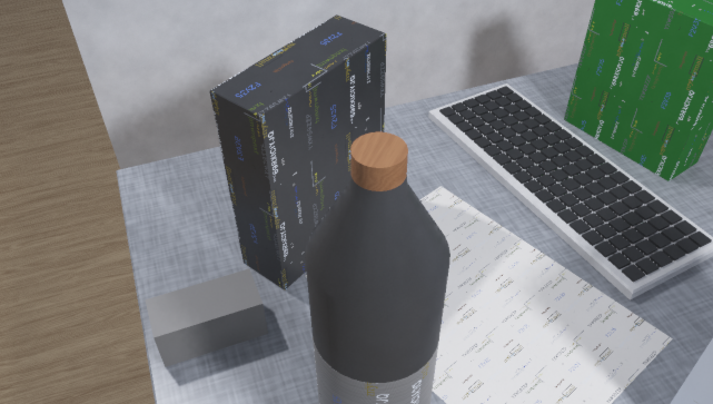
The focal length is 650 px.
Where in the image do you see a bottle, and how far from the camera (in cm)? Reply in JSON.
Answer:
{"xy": [376, 315], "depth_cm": 36.8}

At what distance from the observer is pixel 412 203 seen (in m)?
0.36

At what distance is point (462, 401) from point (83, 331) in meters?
1.24

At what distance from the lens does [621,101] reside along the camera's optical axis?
0.80 m

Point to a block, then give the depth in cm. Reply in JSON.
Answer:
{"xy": [206, 317], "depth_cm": 58.8}

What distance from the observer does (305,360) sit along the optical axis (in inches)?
24.00

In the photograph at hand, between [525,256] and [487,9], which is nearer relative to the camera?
[525,256]

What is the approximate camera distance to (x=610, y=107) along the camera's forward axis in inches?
31.98

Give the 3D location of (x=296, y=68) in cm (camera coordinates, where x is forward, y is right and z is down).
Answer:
(57.2, -5.3, -11.6)

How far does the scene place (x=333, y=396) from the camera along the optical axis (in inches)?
17.73

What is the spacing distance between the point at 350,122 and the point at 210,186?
0.792 ft

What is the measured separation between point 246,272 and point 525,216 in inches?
12.86

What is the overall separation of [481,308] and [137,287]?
14.02 inches

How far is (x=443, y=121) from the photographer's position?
85.9 cm

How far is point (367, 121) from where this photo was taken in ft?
2.15

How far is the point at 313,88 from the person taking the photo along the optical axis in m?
0.56

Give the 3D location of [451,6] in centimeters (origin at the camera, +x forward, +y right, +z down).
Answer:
(104.5, 14.8, -30.8)

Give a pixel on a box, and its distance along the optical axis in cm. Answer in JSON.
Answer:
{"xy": [657, 68], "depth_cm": 73.9}

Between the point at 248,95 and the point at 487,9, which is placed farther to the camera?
the point at 487,9

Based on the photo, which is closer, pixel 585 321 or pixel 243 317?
pixel 243 317
